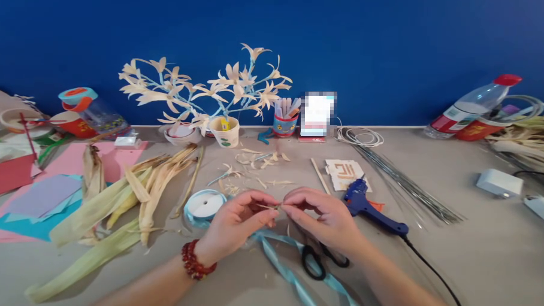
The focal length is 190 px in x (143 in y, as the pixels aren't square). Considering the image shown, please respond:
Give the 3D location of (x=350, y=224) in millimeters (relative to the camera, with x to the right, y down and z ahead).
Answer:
(98, 119, 266)

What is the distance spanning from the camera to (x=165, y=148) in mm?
494

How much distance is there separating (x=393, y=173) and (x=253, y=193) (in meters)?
0.360

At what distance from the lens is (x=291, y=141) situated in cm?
52.8

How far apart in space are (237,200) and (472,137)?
66.4 centimetres

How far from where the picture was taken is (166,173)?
404 millimetres

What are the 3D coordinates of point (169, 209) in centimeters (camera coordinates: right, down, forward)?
(-20.8, 14.9, 38.5)

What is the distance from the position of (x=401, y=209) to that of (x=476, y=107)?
367 mm

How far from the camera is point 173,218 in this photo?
37.4 cm

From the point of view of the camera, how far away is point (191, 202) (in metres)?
0.373

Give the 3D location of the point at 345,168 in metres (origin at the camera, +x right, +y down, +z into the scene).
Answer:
(0.173, 0.046, 0.469)

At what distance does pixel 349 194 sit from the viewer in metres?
0.408

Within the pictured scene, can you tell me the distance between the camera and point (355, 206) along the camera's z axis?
0.387 meters

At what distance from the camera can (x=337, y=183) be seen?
0.441 meters

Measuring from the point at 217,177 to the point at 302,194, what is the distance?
0.749 feet

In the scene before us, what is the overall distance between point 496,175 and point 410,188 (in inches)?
7.20

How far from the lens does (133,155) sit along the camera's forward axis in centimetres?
47.4

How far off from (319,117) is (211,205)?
0.373 meters
